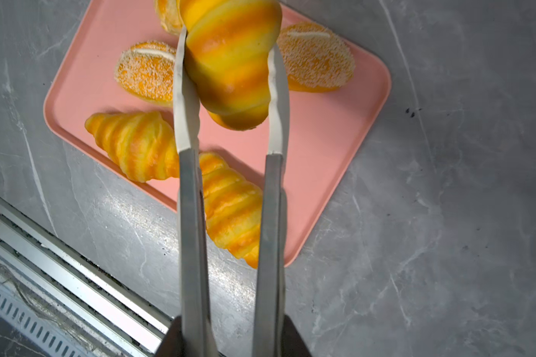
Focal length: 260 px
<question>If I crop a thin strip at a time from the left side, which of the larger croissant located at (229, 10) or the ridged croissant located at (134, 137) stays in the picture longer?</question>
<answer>the larger croissant</answer>
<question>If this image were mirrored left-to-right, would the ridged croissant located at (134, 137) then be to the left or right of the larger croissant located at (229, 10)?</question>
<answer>right</answer>
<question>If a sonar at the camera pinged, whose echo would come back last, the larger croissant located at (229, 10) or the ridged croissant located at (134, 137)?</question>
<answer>the ridged croissant</answer>
